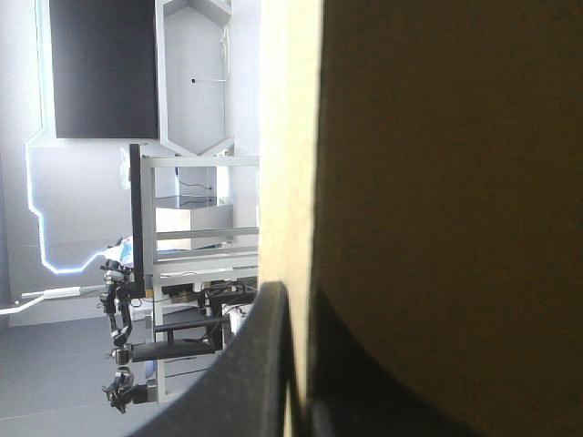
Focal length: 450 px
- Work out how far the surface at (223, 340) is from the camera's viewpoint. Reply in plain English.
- It's roughly 8.4 feet from the lens.
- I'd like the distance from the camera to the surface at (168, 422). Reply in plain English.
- The surface at (168, 422) sits about 0.2 feet away.
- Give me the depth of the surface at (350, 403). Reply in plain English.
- About 0.2 feet from the camera.
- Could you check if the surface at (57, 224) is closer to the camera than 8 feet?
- No.
